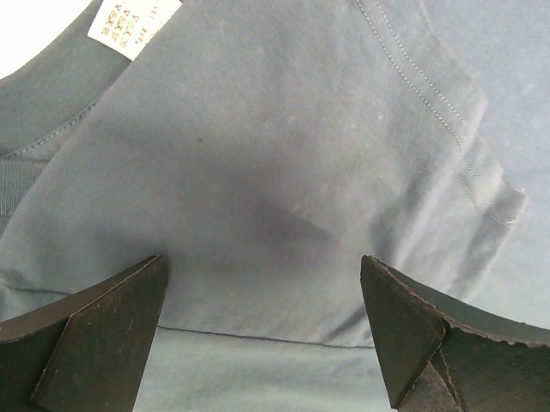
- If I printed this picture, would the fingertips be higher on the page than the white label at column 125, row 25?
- No.
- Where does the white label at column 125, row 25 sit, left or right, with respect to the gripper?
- That's left.
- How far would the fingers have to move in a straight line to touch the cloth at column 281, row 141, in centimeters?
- Roughly 5.4 centimeters.
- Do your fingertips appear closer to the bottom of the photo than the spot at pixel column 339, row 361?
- No.
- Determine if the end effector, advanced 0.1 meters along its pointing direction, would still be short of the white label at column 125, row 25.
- no
